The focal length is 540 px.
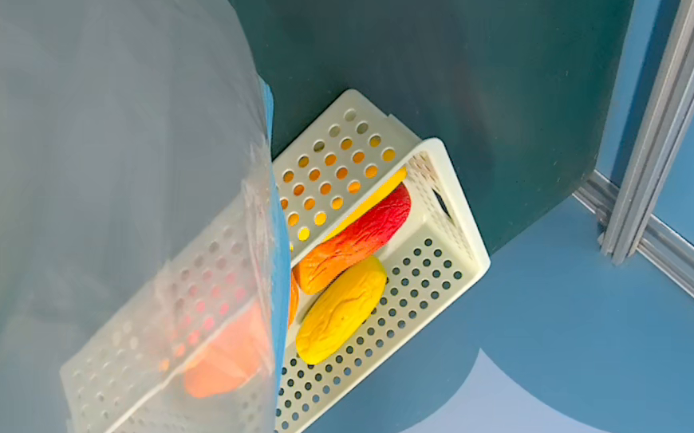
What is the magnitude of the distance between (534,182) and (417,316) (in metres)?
0.245

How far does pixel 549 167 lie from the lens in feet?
2.209

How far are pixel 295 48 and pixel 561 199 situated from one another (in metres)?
0.536

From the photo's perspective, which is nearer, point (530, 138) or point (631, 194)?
point (530, 138)

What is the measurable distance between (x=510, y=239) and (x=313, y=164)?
1.548 feet

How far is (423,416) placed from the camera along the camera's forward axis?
2.326ft

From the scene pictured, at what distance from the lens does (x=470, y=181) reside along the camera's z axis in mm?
586

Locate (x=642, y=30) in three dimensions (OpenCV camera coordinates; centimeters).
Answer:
(27.0, -16.1, 54.5)

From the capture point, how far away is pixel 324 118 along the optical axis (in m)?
0.373

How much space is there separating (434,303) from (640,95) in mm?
298

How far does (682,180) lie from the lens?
0.636 m

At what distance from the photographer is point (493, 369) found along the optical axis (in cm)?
71.1

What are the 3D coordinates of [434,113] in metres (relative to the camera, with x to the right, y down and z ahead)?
(0.070, -0.080, 0.467)

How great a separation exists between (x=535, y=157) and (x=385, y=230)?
26.9 centimetres

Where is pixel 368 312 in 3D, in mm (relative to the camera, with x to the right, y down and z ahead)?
(18, 89, 527)

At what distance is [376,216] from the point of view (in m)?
0.435

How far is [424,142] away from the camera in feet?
1.116

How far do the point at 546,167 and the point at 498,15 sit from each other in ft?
0.902

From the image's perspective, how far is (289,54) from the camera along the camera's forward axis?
0.339m
